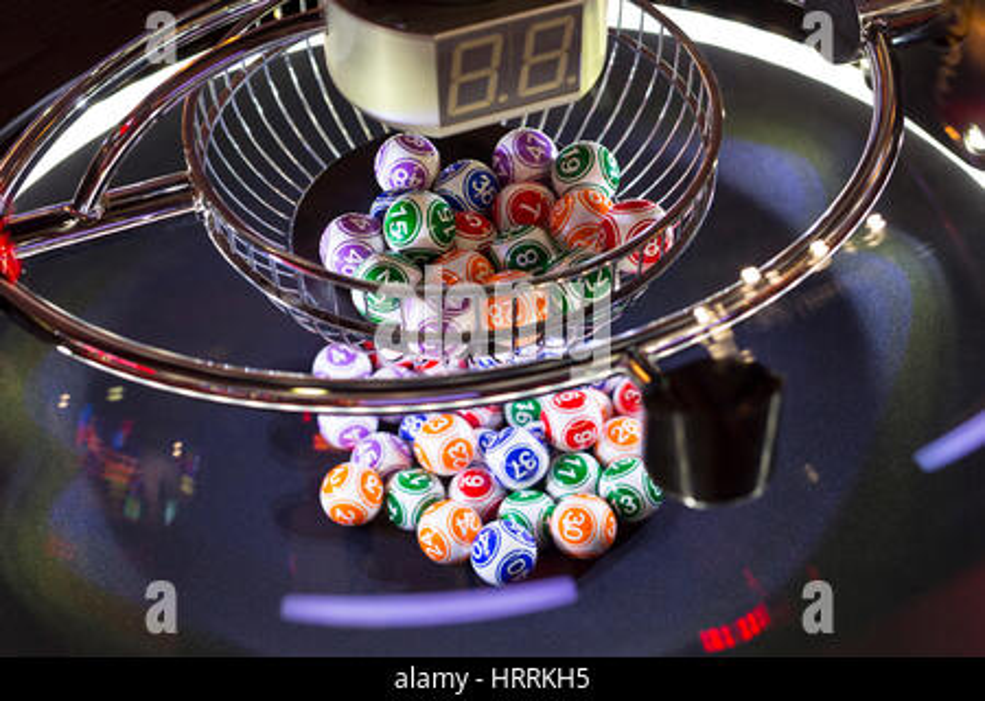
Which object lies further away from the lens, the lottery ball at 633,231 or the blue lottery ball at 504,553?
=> blue lottery ball
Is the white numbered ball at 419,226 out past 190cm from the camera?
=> No
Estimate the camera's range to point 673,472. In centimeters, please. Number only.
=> 66.2
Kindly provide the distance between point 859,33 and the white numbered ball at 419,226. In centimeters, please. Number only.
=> 28.8
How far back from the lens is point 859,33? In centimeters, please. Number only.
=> 76.1
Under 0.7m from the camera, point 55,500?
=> No
